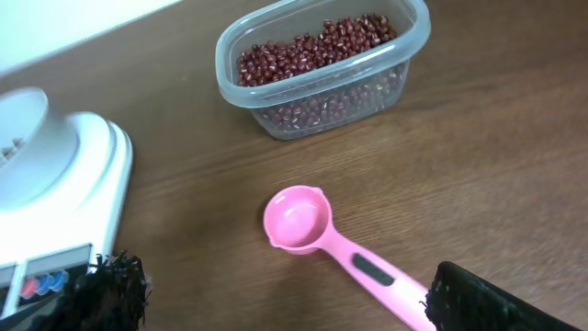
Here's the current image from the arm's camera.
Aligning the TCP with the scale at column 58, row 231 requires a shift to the left.
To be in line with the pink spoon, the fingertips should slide 0.6 centimeters right.
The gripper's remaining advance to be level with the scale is 13.5 centimeters.
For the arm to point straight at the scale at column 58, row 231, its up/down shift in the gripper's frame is 8.7 centimeters down.
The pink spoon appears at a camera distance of 21.2 centimeters.
